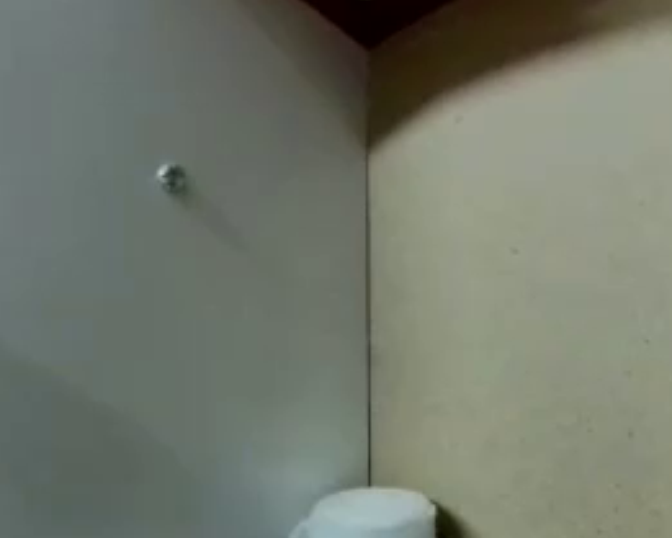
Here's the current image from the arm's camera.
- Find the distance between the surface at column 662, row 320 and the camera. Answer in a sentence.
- The depth of the surface at column 662, row 320 is 6.9 cm.
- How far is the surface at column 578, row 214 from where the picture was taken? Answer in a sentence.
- The surface at column 578, row 214 appears at a camera distance of 8.9 cm.
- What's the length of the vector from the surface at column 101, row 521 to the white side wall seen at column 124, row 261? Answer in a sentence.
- In the real scene, the surface at column 101, row 521 and the white side wall seen at column 124, row 261 are separated by 6.1 cm, point to point.
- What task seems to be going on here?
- The task isn't clear, though it may involve picking up or placing the white object in the corner.
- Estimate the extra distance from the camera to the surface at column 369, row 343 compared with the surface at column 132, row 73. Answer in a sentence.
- Behind the surface at column 132, row 73, at a greater camera distance, sits the surface at column 369, row 343, by 3.0 cm.
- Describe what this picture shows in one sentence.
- It shows an inside corner, perhaps of a cupboard or shelf, with a grey panel on the left that has a small metal screw or peg, a beige panel on the right, and the top of a white object at the bottom.
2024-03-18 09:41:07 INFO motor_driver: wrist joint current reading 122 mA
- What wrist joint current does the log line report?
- 122 mA
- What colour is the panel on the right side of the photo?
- Beige
